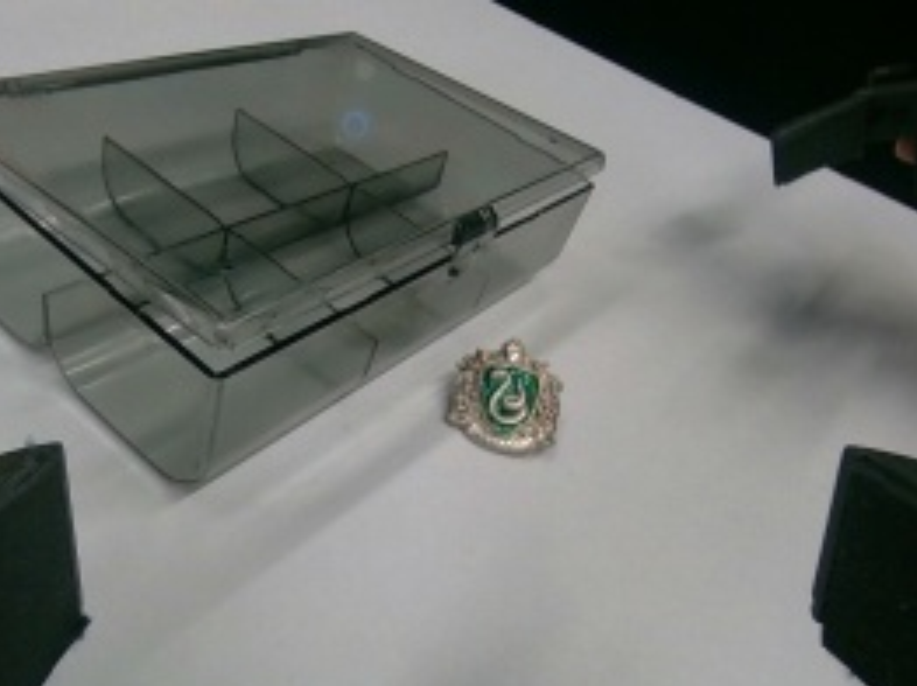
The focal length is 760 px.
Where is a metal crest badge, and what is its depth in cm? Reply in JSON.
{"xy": [505, 400], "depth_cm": 23.3}
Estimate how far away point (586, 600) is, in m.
0.200
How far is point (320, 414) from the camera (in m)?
0.223
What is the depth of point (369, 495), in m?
0.206
